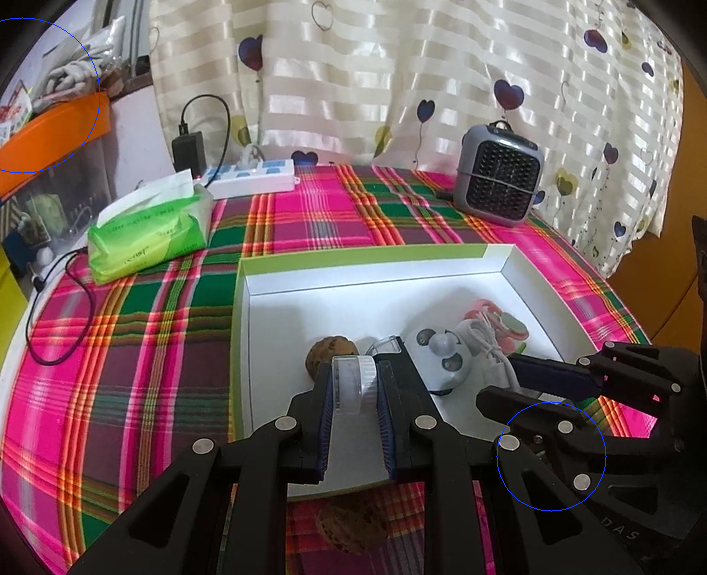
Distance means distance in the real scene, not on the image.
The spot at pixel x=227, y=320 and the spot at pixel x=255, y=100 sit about 35.6 centimeters from each other.
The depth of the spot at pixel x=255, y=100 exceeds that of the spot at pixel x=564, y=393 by 21.0 centimeters.
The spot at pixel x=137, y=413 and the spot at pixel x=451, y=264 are 26.2 centimeters apart.
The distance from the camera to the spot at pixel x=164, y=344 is 15.7 centimeters.
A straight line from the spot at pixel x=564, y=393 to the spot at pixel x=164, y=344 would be 25.0 centimeters long.
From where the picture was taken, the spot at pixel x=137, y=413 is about 11.8 centimeters away.
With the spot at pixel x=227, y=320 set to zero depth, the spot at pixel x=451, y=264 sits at 4.4 centimeters.
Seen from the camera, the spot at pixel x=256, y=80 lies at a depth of 29.2 centimeters.
